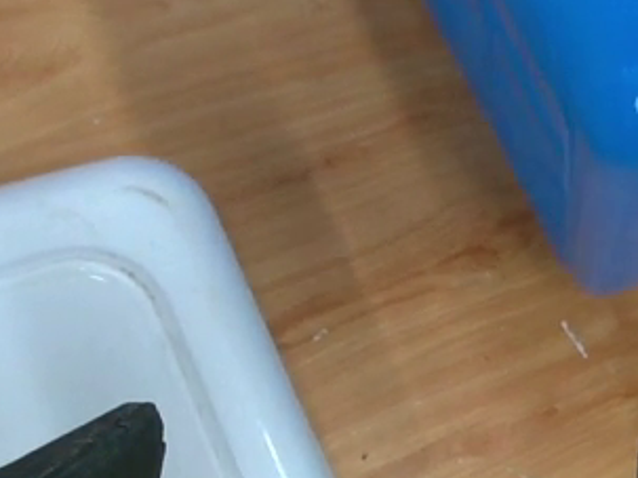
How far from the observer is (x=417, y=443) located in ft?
1.454

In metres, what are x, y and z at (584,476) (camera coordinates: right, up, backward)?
(0.155, -0.139, -0.458)

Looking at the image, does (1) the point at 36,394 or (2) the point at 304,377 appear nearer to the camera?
(1) the point at 36,394

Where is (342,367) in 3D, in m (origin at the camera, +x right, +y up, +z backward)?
(0.013, -0.070, -0.446)

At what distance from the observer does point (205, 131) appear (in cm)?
46.7

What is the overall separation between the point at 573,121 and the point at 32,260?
18.1cm

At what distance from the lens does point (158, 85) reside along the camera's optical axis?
0.468 m

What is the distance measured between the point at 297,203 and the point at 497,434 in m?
0.173

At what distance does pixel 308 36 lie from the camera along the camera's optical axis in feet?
1.633

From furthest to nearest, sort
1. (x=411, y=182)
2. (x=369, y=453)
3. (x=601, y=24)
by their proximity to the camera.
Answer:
(x=411, y=182) → (x=369, y=453) → (x=601, y=24)

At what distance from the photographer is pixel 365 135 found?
0.488 m

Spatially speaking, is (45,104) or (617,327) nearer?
(45,104)

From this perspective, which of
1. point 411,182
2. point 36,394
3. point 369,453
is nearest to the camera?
point 36,394

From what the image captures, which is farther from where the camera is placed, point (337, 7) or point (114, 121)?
point (337, 7)

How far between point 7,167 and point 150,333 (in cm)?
19.4

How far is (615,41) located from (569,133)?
0.090 ft

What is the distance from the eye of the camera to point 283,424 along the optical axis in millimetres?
289

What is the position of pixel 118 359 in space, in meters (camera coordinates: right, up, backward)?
(-0.067, -0.041, -0.281)

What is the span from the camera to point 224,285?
300mm

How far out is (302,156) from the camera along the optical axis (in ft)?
1.560

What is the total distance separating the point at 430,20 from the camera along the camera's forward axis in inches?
20.46

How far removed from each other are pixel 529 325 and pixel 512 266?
0.121 feet

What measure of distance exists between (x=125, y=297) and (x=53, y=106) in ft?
0.654
